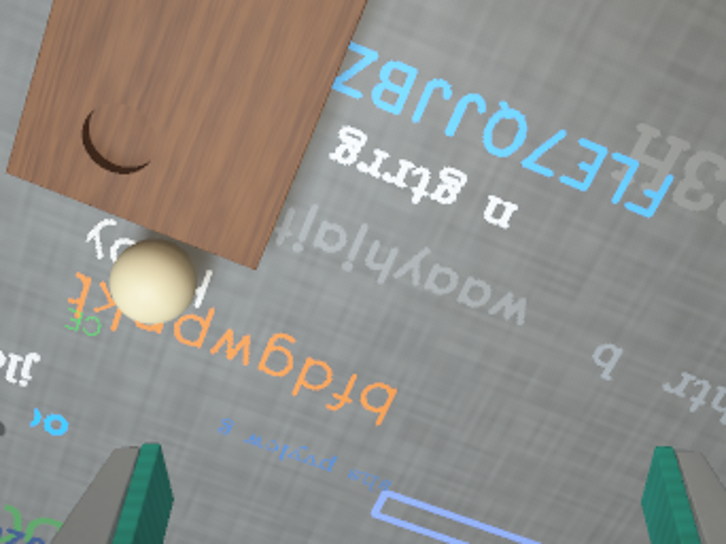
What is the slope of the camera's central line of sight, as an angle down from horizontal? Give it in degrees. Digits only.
63

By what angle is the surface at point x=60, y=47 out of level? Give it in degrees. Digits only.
0

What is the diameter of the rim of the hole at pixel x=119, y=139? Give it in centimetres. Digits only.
2.5

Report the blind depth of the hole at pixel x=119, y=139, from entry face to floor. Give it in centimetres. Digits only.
0.7

